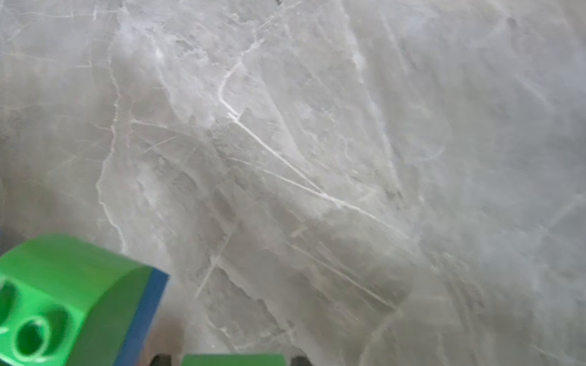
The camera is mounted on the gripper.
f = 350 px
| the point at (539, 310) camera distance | 20.9 centimetres. |
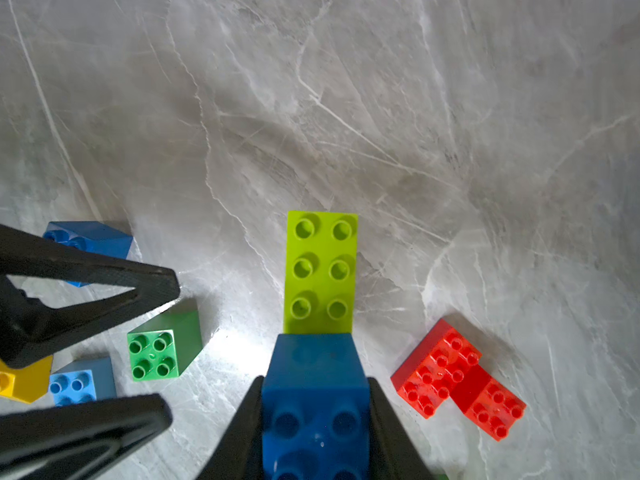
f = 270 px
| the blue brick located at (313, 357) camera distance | 9.7 centimetres. |
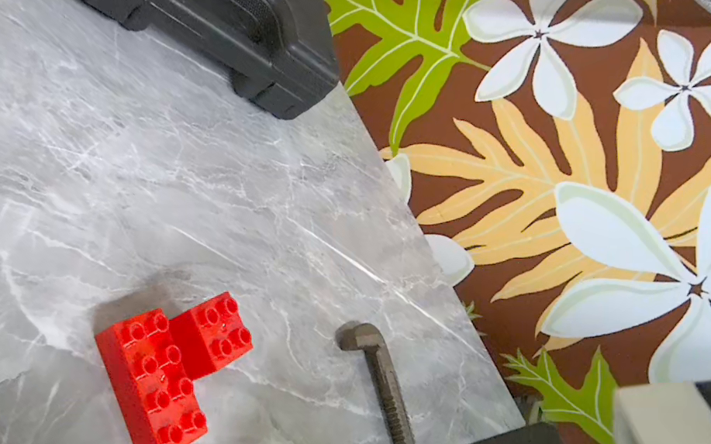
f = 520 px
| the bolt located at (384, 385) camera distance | 42.0 centimetres. |
